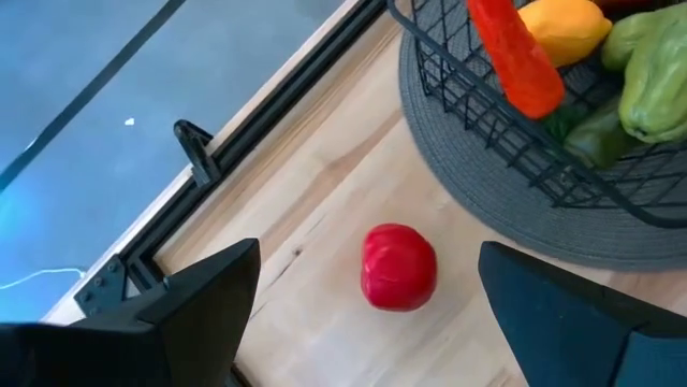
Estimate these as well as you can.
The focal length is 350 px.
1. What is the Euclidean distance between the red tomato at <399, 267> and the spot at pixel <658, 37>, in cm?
23.3 cm
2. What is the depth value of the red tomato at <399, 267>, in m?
0.260 m
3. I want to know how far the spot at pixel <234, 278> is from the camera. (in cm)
8.4 cm
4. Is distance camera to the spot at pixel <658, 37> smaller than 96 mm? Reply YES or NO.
NO
